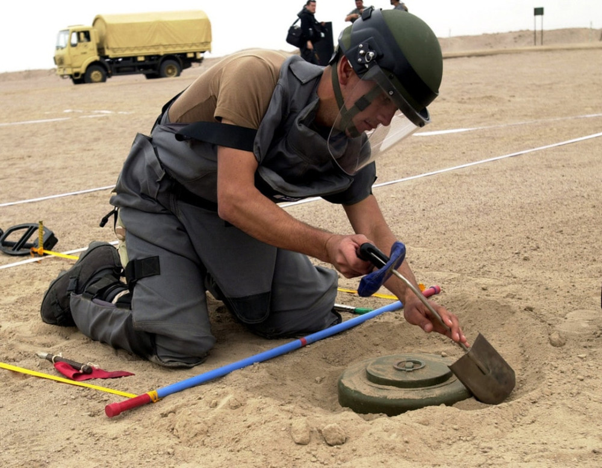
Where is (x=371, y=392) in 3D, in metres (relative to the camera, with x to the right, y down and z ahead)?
(0.24, 0.53, 2.47)

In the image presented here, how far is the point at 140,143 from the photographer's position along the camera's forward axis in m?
3.28

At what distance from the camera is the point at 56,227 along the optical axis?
538 cm

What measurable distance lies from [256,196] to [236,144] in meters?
0.20

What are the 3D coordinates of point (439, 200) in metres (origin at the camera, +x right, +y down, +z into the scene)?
(1.02, -0.24, 5.42)

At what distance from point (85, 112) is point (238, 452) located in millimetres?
12447

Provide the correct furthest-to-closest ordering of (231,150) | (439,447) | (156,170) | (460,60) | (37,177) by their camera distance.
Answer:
(460,60) > (37,177) > (156,170) > (231,150) > (439,447)

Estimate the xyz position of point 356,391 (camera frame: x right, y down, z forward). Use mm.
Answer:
(186, 531, 2488)

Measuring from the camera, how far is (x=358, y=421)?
7.45ft

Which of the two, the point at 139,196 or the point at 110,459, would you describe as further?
the point at 139,196

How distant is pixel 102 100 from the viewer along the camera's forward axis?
1662cm

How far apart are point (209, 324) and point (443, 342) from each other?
3.33ft

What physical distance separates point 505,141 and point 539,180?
2173mm

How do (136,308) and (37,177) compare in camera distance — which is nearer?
(136,308)

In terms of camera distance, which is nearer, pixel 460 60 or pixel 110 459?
pixel 110 459

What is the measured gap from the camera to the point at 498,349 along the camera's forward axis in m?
2.96

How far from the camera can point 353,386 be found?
8.29 ft

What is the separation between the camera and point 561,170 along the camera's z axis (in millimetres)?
5980

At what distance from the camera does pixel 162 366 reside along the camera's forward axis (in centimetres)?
303

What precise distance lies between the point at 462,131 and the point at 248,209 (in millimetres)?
6639

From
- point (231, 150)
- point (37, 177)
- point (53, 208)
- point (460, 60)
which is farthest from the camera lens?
point (460, 60)

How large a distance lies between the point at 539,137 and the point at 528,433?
6.15 metres

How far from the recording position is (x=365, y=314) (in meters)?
3.41
